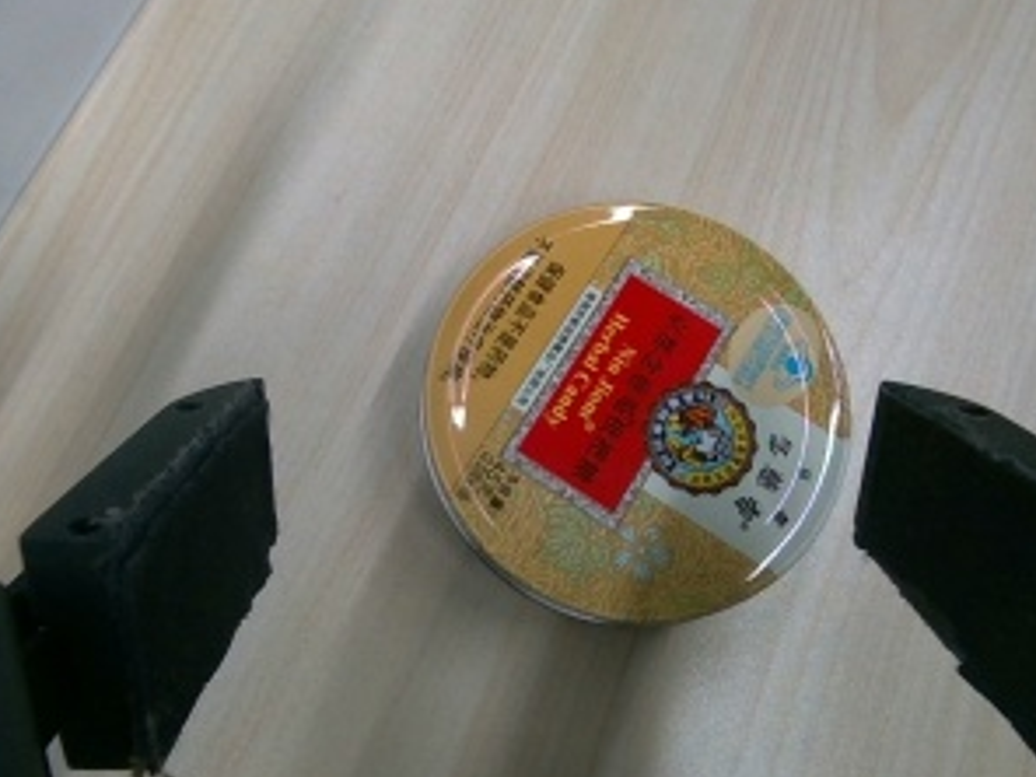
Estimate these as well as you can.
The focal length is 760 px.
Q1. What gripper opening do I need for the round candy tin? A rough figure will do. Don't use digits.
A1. Sixty-nine millimetres.

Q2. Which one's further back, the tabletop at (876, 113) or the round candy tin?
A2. The tabletop.

